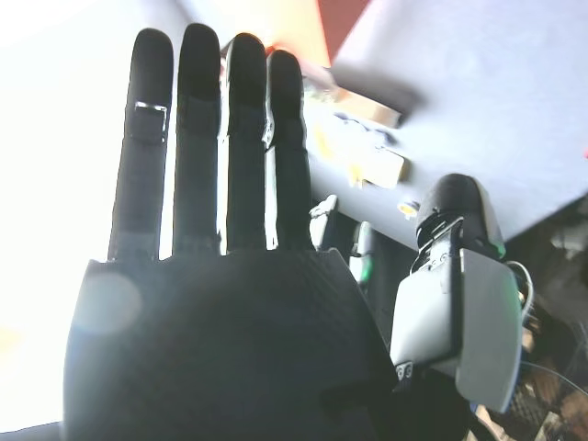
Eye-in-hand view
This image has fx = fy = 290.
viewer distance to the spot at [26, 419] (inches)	20
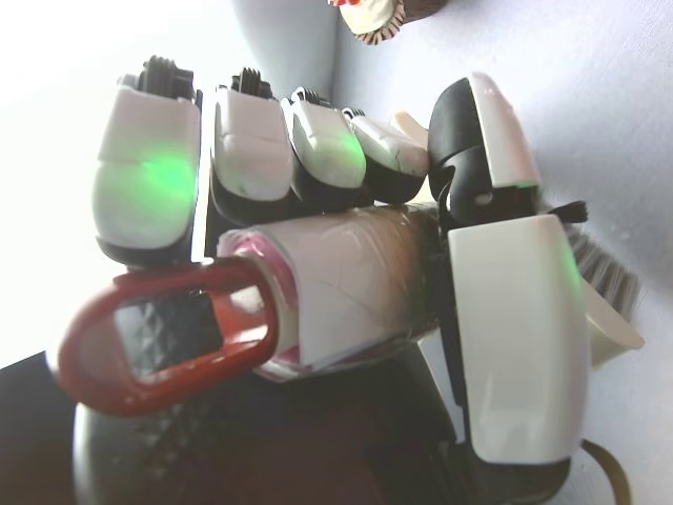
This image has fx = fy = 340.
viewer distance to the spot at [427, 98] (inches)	11
